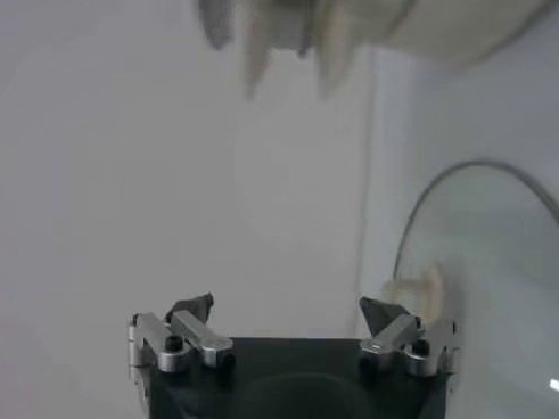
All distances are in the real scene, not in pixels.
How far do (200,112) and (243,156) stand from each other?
9.6 cm

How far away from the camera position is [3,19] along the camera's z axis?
1.834ft

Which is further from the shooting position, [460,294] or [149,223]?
[149,223]

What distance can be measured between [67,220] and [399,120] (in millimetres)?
519

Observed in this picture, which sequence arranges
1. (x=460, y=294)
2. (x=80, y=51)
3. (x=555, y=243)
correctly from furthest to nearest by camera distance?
(x=80, y=51)
(x=460, y=294)
(x=555, y=243)

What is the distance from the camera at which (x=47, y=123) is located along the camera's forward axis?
57.7 cm

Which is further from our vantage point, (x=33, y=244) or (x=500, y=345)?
(x=33, y=244)

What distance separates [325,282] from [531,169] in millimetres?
407

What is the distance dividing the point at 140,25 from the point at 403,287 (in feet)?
1.76

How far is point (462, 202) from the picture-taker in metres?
0.32

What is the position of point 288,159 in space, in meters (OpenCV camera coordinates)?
(0.014, -0.079, 0.598)

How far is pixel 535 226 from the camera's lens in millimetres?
231

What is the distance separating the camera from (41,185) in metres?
0.58

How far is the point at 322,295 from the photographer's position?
2.000ft

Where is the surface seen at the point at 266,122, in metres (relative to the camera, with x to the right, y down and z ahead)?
(-0.020, -0.138, 0.594)

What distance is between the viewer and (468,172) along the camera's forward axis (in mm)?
309

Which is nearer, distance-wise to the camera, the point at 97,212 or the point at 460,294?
the point at 460,294

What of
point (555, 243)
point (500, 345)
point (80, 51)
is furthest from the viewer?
point (80, 51)

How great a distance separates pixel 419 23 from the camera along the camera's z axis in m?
0.24

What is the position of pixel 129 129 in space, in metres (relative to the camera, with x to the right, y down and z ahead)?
(-0.236, -0.126, 0.583)

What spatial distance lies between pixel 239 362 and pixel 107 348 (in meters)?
0.55

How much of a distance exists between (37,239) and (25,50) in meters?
0.29

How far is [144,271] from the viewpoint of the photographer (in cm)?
60.1
